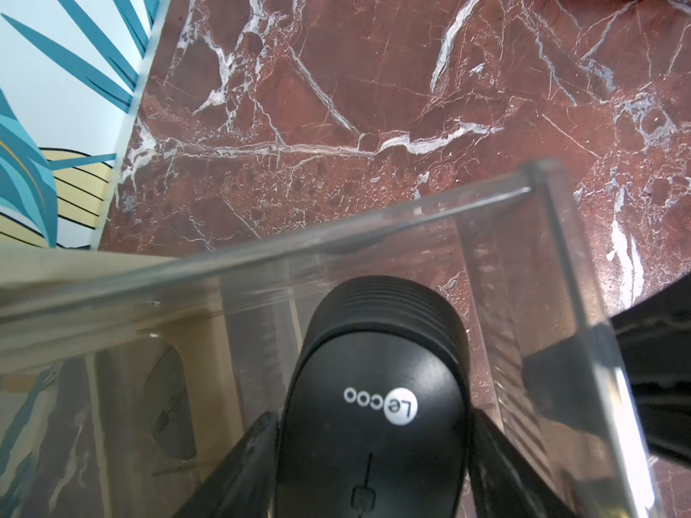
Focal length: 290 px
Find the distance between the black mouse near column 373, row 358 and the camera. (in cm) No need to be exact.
8 cm

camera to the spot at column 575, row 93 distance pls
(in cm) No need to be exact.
24 cm

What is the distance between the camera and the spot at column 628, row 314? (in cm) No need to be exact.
6 cm

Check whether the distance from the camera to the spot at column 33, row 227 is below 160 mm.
No

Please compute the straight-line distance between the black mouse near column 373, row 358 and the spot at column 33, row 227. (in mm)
425 mm

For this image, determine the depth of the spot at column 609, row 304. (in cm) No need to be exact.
22 cm

